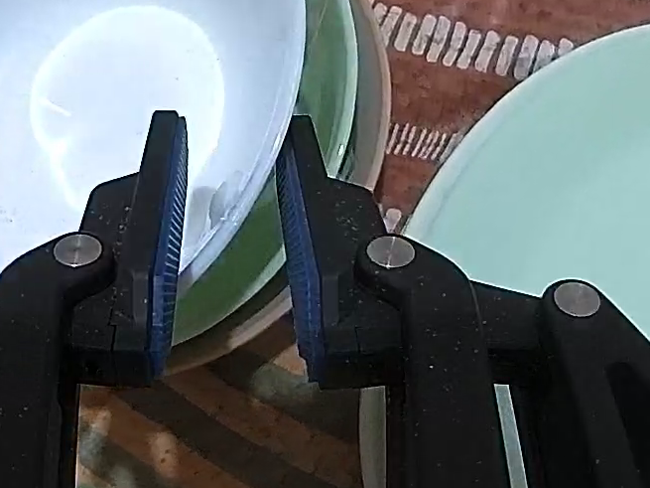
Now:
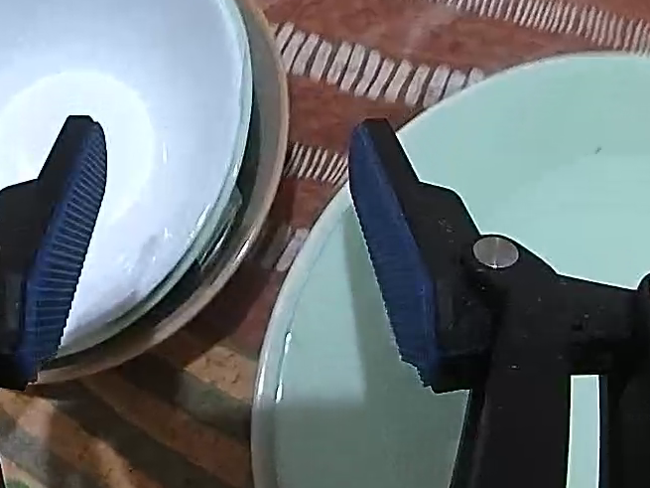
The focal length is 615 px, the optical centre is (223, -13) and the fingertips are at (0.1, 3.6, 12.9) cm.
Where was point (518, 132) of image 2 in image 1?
[613, 101]
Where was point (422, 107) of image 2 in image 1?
[515, 78]
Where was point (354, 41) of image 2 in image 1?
[438, 12]
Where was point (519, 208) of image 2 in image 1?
[621, 179]
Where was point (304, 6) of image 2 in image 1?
out of view
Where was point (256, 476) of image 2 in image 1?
[364, 475]
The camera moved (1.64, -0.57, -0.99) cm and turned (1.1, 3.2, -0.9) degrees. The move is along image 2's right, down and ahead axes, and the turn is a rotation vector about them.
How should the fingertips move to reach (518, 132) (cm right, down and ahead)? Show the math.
Same point in image 1: (613, 101)
Lens distortion: too large to triangulate
Depth by eye ≈ 16.2 cm
Right of the camera ≈ 8.7 cm
Down from the camera ≈ 4.3 cm
From the fingertips = (right, down, depth) - fingertips = (8.7, 4.3, 16.2) - (0.1, 3.6, 12.9) = (8.6, 0.7, 3.3) cm
Is that point where the fingertips would close? no
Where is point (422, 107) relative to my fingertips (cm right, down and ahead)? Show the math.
Same point in image 1: (515, 78)
Lens distortion: too large to triangulate
Depth by eye ≈ 19.4 cm
Right of the camera ≈ 6.6 cm
Down from the camera ≈ 4.0 cm
From the fingertips = (right, down, depth) - fingertips = (6.6, 4.0, 19.4) - (0.1, 3.6, 12.9) = (6.5, 0.4, 6.5) cm
Is that point where the fingertips would close? no
